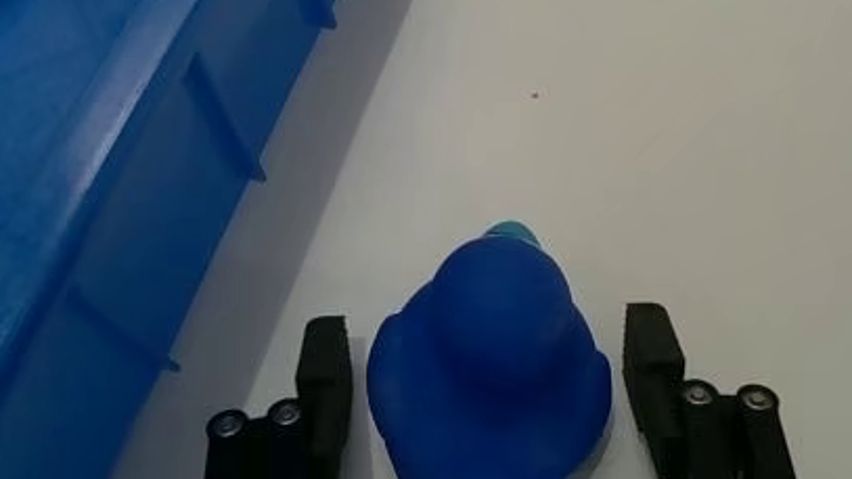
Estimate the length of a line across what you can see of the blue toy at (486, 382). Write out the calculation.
Real span ≈ 4.6 cm
Edges: (381, 437), (589, 330)
Apparent span = √((589 - 381)² + (437 - 330)²) = 234 px
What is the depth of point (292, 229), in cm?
19.6
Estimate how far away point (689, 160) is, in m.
0.20
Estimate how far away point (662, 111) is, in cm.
21.2
